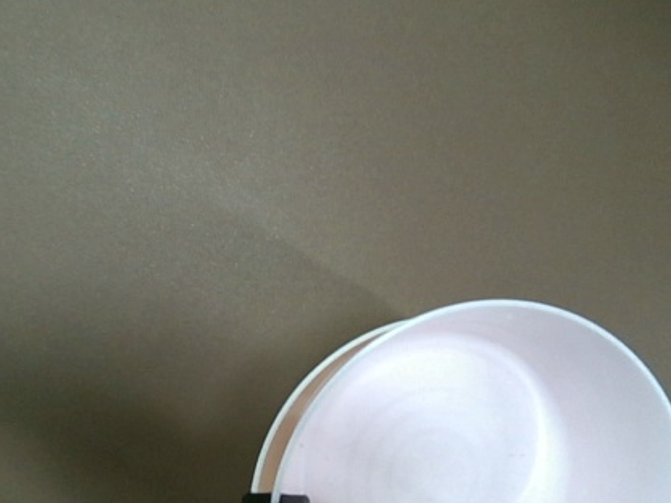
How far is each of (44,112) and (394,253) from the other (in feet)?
0.44

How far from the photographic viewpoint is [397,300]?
240mm

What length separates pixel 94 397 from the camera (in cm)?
21.3

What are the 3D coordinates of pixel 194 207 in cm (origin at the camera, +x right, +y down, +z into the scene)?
(-5.1, -1.6, 22.3)

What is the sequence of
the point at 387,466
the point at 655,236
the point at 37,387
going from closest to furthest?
the point at 387,466, the point at 37,387, the point at 655,236

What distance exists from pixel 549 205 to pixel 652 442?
0.12m

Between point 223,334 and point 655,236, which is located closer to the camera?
point 223,334

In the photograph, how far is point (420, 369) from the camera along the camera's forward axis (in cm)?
18.8

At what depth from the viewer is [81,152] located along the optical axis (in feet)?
0.70

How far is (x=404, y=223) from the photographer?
0.794ft

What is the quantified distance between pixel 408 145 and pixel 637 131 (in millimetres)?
101

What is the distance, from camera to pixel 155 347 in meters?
0.22

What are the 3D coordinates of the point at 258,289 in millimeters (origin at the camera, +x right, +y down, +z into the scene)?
(-28, 14, 228)

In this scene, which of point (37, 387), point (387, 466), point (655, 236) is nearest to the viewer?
point (387, 466)

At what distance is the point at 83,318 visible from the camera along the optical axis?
0.699ft

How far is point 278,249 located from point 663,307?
16.7 centimetres

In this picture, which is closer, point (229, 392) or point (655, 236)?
point (229, 392)

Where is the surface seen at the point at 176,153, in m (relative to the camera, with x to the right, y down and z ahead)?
(-0.056, -0.034, 0.222)

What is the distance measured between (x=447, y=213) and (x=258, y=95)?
0.276ft

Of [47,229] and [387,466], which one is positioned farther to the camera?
[47,229]

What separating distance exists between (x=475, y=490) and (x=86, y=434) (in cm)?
13.3

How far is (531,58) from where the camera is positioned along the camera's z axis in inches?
10.09

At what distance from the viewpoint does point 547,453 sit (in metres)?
0.19
